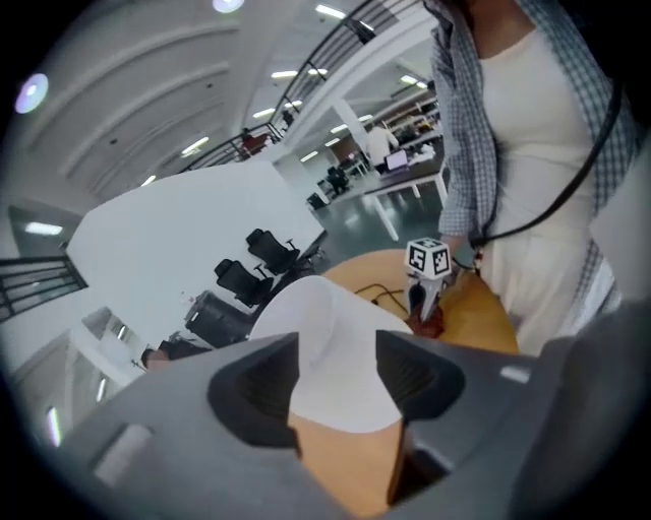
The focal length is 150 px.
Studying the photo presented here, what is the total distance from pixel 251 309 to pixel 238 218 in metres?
1.510

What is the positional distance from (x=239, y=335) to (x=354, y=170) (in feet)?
20.052

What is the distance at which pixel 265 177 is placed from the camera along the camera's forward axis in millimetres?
2658

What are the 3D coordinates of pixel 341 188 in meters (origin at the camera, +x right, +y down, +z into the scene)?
(0.391, -2.668, 5.502)

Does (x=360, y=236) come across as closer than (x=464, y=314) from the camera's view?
No

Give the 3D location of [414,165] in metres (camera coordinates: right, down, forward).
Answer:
(0.795, -0.893, 1.220)

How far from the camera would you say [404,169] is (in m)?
1.286

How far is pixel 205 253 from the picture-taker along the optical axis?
193.3cm

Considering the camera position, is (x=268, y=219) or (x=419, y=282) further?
(x=268, y=219)

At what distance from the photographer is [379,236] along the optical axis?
2.033 metres

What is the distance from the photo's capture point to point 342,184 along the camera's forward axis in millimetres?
5430

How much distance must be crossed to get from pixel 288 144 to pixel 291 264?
372.0 cm

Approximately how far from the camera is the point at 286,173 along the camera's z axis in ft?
14.405

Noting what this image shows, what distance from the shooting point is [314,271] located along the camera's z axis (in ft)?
8.125

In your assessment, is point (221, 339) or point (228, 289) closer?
point (221, 339)

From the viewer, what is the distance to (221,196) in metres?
2.128

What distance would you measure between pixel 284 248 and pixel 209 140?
15.989 ft
